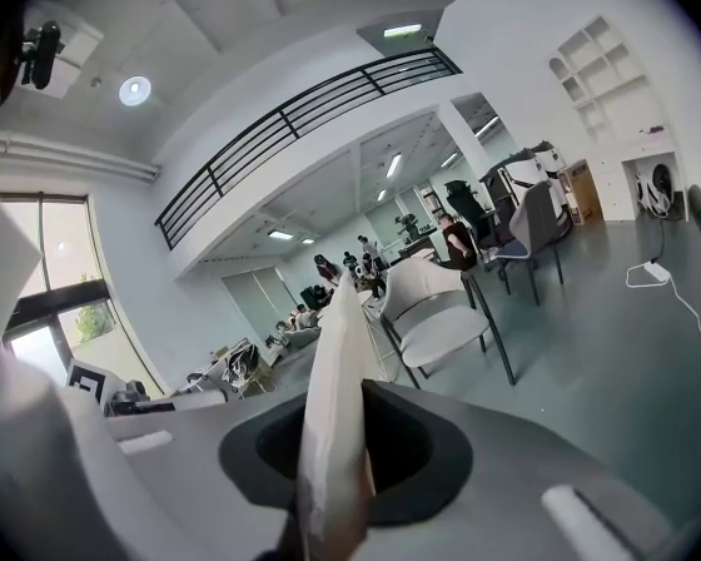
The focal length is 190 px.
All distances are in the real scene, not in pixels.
Question: How far apart, point to point, are the spot at 406,137 and the spot at 288,180?
Answer: around 2.70 metres

Question: Which is closer to the camera if you compare the spot at 333,130 and the spot at 183,256?
Answer: the spot at 333,130

Question: Compute the depth of the chair at 438,317 in camera coordinates. Don't guess: give 'skip' if it isn't shown.
Answer: around 0.99 metres

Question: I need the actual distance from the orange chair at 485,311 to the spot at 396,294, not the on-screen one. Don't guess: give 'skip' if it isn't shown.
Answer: skip

